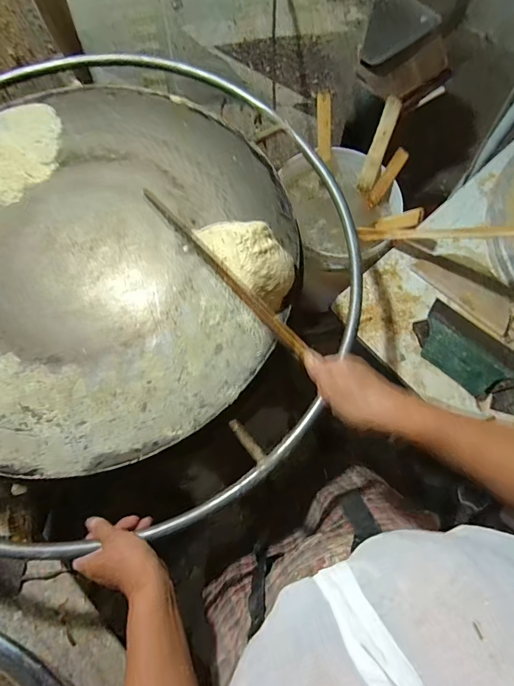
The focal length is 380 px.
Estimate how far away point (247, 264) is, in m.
0.506
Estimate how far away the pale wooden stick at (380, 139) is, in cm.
83.4
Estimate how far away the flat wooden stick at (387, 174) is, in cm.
84.2
